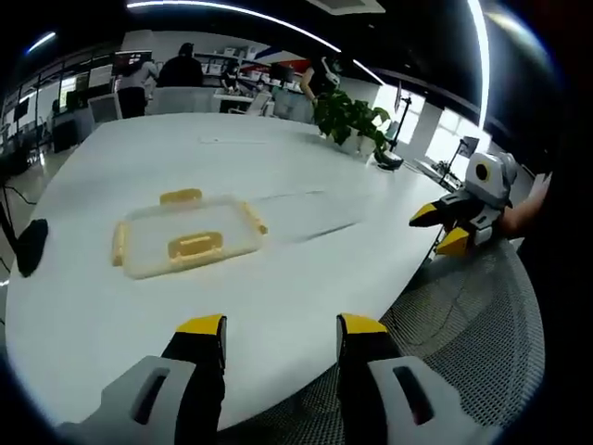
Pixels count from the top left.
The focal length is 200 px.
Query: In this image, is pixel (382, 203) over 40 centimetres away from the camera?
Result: Yes
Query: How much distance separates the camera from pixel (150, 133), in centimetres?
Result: Around 48.4 centimetres
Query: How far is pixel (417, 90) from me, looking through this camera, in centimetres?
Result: Around 381.5 centimetres
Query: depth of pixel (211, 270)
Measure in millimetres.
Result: Around 195 millimetres
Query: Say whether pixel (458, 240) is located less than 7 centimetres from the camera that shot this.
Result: No
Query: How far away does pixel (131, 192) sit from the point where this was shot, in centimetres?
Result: Around 24.6 centimetres
